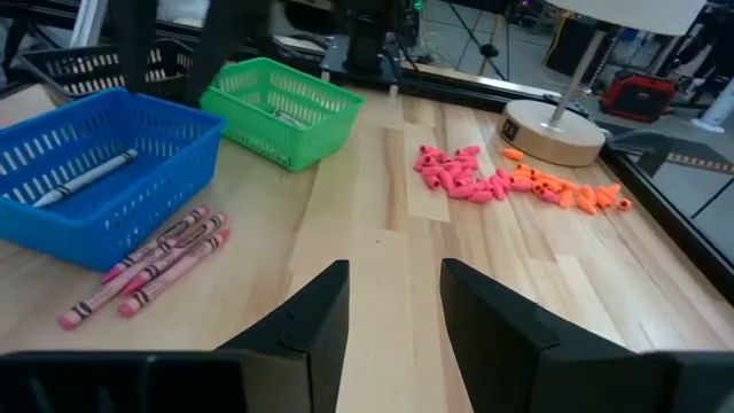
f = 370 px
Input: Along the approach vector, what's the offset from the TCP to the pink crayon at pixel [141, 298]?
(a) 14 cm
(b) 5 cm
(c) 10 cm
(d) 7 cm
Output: c
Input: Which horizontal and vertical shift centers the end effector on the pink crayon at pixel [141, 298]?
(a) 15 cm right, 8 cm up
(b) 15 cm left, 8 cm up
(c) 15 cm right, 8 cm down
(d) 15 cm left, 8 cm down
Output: d
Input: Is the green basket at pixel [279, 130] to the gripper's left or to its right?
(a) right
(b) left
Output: b
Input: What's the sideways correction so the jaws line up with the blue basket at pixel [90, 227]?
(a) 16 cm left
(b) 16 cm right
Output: a
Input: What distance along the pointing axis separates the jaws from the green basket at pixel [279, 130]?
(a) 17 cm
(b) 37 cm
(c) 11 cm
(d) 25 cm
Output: d
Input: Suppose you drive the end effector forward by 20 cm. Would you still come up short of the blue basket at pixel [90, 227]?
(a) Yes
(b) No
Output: b
